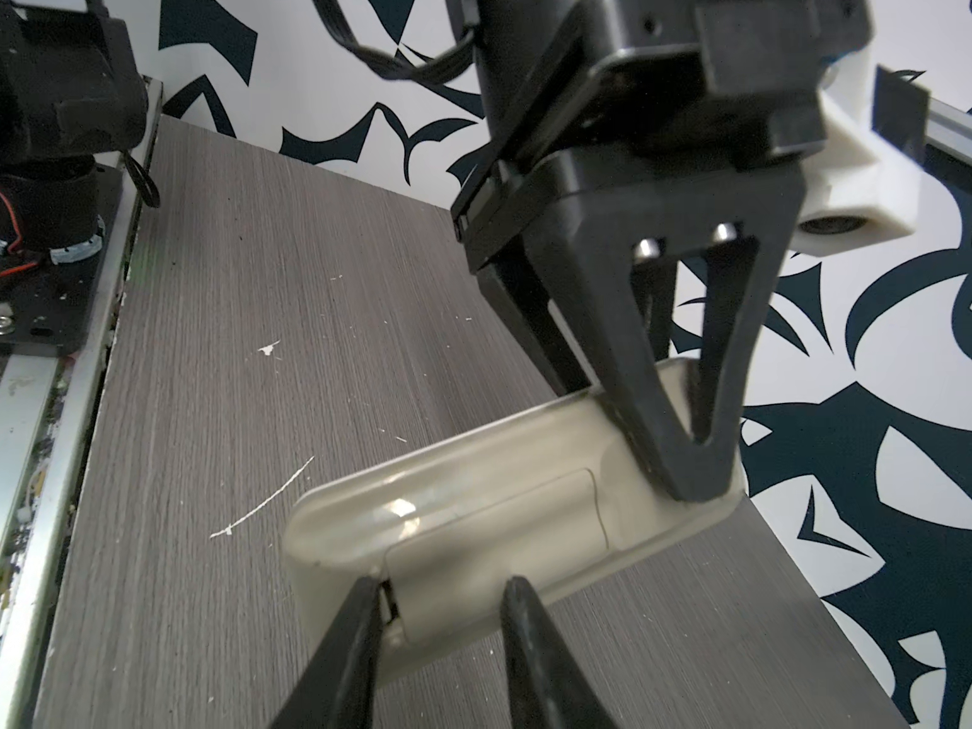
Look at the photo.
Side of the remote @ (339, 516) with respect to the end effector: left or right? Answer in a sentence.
Compared with the jaws, the remote @ (339, 516) is off to the left.

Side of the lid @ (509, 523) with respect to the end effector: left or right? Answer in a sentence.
Compared with the jaws, the lid @ (509, 523) is off to the right.

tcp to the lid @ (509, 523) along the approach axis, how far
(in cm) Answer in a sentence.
To be level with the lid @ (509, 523), the gripper must still advance 1.3 cm.

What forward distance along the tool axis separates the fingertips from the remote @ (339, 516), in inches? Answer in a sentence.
In the gripper's forward direction, the gap from the tips to the remote @ (339, 516) measures 0.4 in.

